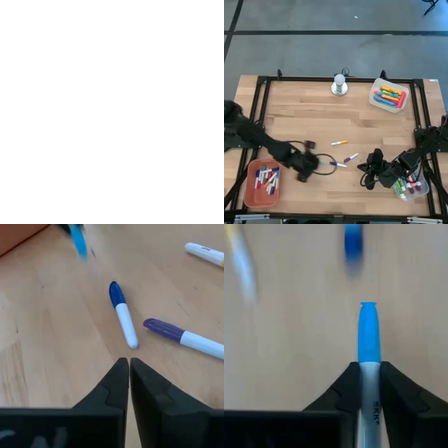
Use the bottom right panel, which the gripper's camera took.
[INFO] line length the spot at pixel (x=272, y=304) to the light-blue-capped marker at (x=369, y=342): 11.7 cm
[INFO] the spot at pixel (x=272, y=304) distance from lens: 18.7 cm
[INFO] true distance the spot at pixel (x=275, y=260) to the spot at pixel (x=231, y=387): 12.4 cm
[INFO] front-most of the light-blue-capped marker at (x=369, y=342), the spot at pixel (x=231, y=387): the light-blue-capped marker at (x=369, y=342)
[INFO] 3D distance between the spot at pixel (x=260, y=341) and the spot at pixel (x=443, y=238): 17.5 cm
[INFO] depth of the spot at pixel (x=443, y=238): 15.2 cm
